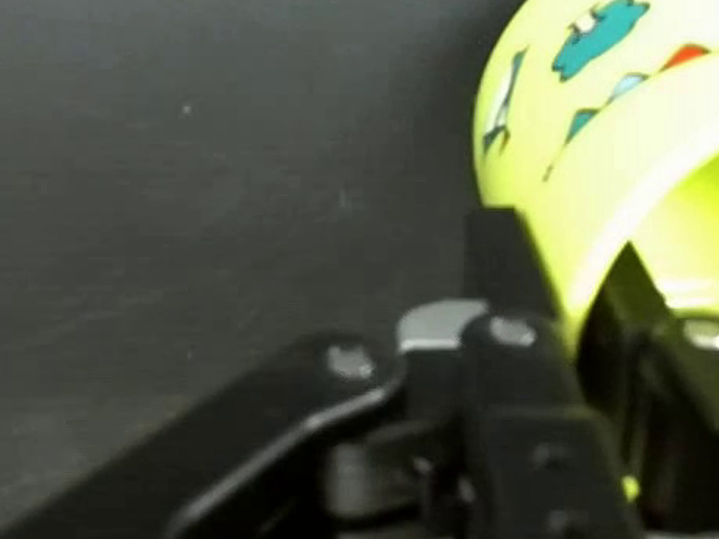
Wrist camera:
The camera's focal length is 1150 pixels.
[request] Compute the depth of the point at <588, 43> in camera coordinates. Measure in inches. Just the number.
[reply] 7.1
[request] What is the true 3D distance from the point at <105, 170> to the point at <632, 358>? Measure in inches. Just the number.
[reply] 6.1
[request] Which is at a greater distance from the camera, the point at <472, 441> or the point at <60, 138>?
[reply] point at <60, 138>
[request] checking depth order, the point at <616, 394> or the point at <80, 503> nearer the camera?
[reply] point at <80, 503>
